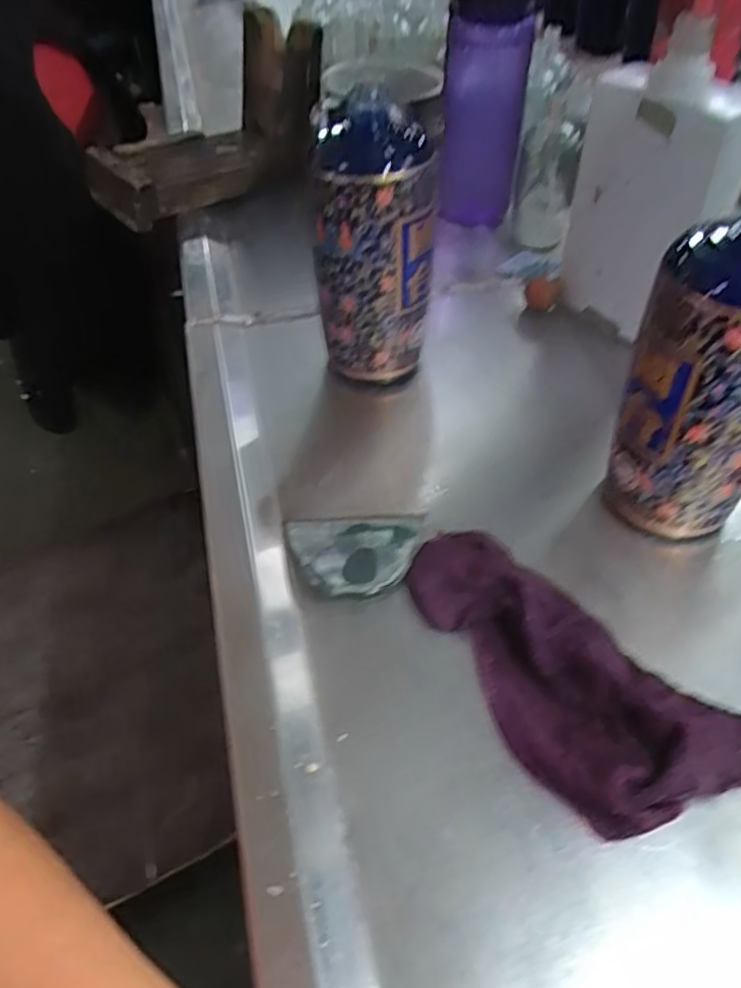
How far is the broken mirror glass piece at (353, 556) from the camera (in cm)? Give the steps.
Edge pixels: (287, 548), (423, 540)
Real span ≈ 7.9 cm
Span in pixels = √((423 - 287)² + (548 - 540)²) = 136 px
Focal length ≈ 710 px
Distance = focal length × real span / span in pixels = 710 × 7.9 / 136 = 41.2 cm
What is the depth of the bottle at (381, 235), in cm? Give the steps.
Edge pixels: (368, 86), (368, 384)
Real span ≈ 20.5 cm
Span in pixels = 384 - 86 = 298 px
Distance = focal length × real span / span in pixels = 710 × 20.5 / 298 = 48.8 cm
